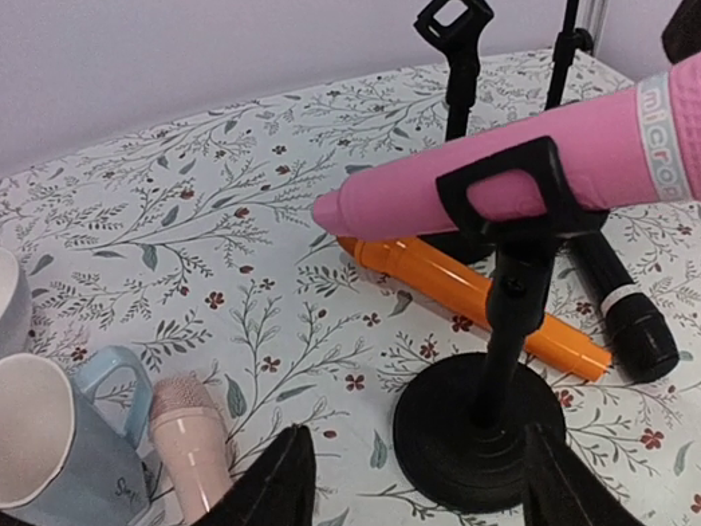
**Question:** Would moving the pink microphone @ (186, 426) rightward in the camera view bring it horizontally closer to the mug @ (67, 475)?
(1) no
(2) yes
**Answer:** (1) no

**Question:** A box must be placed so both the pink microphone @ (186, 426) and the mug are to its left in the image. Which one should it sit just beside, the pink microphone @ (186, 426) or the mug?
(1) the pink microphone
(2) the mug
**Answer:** (1) the pink microphone

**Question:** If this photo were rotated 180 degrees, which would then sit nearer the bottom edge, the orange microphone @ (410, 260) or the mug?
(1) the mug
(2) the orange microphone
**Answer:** (2) the orange microphone

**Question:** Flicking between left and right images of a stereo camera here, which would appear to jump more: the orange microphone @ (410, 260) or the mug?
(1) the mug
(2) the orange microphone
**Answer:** (1) the mug

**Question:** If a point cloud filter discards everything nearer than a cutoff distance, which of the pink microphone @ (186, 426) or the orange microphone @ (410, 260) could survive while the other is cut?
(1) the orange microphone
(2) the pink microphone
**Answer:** (1) the orange microphone

